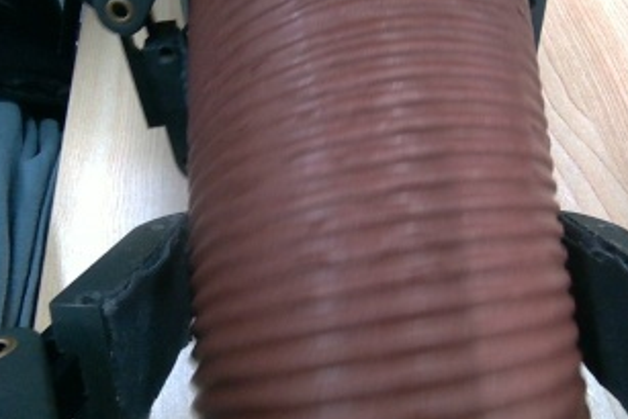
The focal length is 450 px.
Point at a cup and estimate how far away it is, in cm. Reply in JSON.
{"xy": [373, 221], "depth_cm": 5.8}
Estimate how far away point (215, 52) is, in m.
0.07
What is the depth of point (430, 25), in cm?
6.5
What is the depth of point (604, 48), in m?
0.22
